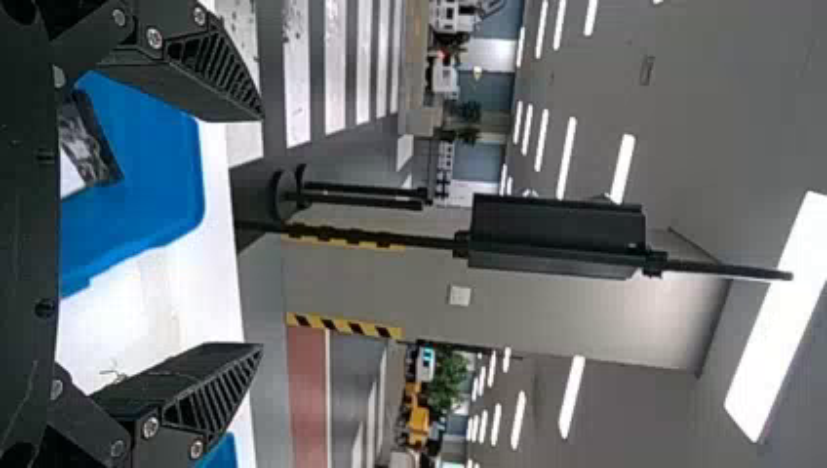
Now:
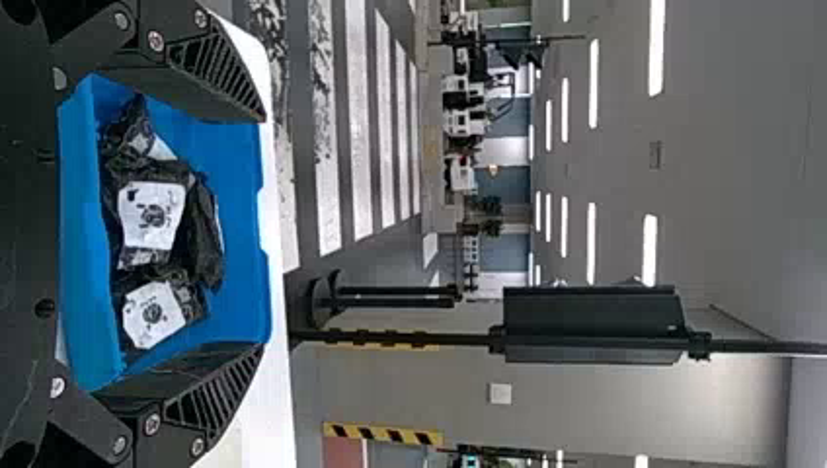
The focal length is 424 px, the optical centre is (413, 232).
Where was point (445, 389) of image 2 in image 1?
[407, 288]
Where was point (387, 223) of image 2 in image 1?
[360, 119]
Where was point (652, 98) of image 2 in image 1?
[655, 6]
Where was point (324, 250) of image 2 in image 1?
[291, 142]
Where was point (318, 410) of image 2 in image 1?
[281, 301]
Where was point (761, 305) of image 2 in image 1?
[716, 230]
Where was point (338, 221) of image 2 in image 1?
[307, 112]
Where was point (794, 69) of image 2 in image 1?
out of view
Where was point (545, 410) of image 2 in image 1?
[499, 313]
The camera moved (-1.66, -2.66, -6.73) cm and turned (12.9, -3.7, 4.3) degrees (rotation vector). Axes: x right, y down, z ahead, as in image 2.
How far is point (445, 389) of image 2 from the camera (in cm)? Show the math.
Same point in image 1: (407, 288)
Lens distortion: small
With the camera's turn undone = (407, 288) rotated by (-12.9, 3.7, -4.3) degrees = (443, 389)
Shift in x = 443 - 445 = -2 px, too small to triangulate
Estimated depth ~ 260.4 cm
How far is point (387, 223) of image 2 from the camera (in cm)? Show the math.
Same point in image 1: (360, 119)
Lens distortion: small
With the camera's turn undone = (360, 119) rotated by (-12.9, 3.7, -4.3) degrees = (384, 220)
Shift in x = 384 - 387 = -3 px, too small to triangulate
Estimated depth ~ 461.0 cm
